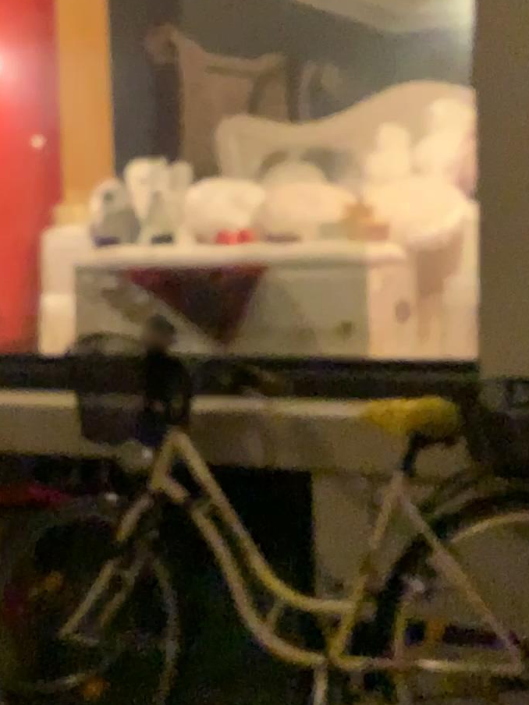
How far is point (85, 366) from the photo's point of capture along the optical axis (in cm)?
330

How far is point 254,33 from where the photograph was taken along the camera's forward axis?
3.53 m

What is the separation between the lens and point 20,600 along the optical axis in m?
3.55

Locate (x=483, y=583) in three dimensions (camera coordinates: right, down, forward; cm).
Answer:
(51, 54, 307)

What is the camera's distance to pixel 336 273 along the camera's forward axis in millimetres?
3571

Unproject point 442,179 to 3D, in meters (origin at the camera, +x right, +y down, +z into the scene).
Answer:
(0.47, -0.46, 3.39)

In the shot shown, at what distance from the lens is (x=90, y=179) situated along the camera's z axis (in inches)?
166

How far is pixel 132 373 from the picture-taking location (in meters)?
3.32

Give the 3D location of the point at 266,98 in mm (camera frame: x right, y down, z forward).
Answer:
(6, -718, 3550)

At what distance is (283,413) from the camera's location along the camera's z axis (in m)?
3.31

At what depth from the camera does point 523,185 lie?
9.97 ft

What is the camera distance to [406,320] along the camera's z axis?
138 inches
